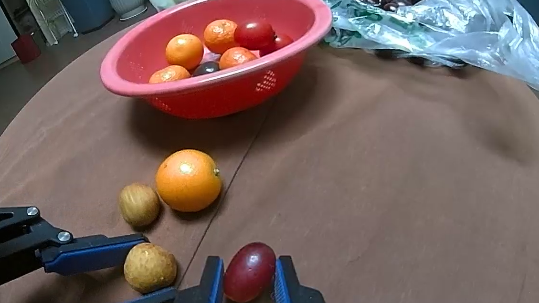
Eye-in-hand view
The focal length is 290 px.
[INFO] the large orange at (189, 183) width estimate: 3.6cm
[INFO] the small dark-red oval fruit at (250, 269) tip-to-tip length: 2.9cm
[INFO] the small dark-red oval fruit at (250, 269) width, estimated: 2.0cm
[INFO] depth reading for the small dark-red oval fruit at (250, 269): 11.7cm
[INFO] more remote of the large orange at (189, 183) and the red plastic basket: The red plastic basket
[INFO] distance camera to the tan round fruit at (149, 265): 13.6cm
